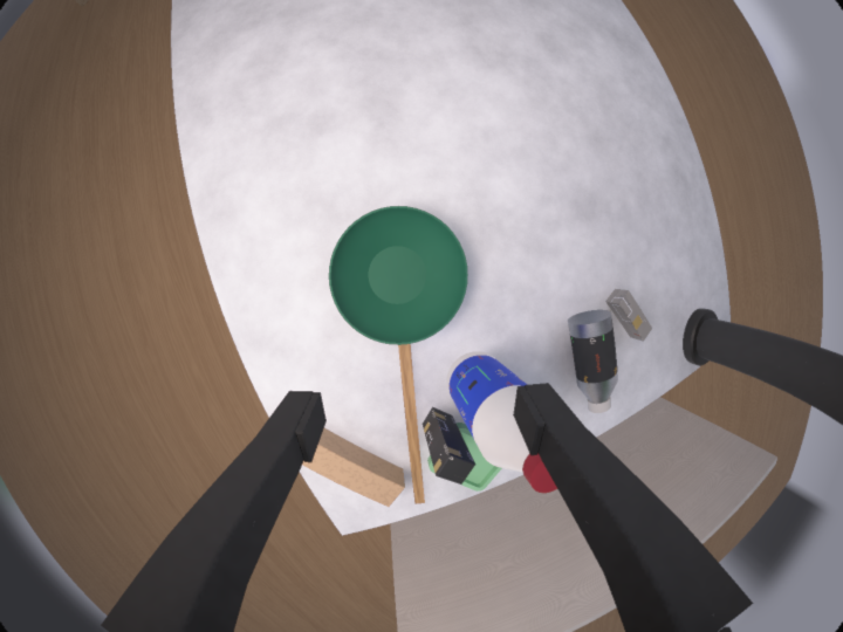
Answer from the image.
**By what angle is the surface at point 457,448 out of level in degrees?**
90°

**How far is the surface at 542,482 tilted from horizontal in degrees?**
0°

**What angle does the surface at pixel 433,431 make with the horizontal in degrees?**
90°

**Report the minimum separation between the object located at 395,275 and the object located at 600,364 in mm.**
128 millimeters

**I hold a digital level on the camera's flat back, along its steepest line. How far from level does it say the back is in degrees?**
10°

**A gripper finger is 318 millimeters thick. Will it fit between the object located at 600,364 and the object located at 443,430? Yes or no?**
no

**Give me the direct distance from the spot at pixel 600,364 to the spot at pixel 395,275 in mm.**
235 millimeters

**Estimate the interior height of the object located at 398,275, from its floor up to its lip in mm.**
34 millimeters

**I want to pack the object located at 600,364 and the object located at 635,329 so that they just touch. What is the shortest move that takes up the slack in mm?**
19 millimeters

